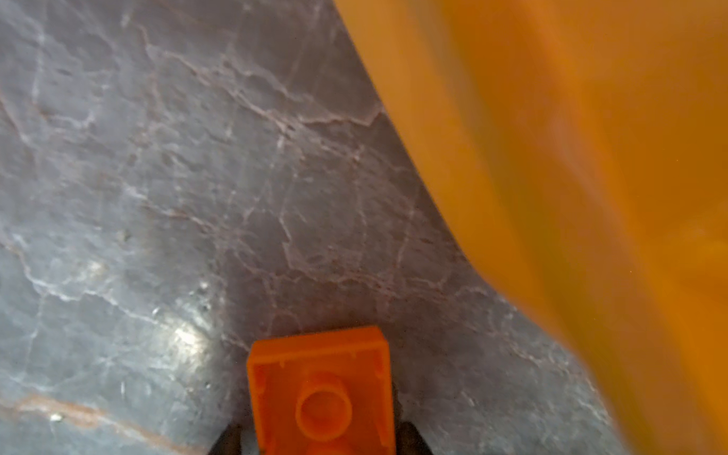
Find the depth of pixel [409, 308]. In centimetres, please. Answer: The camera sees pixel [409, 308] at a depth of 9.5 cm.
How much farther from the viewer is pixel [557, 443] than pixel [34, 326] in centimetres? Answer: Relative to the camera, pixel [557, 443] is deeper than pixel [34, 326] by 2.9 cm.
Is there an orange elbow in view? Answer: no
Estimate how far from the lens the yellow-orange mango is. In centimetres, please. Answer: I can't tell, because I don't see any yellow-orange mango.
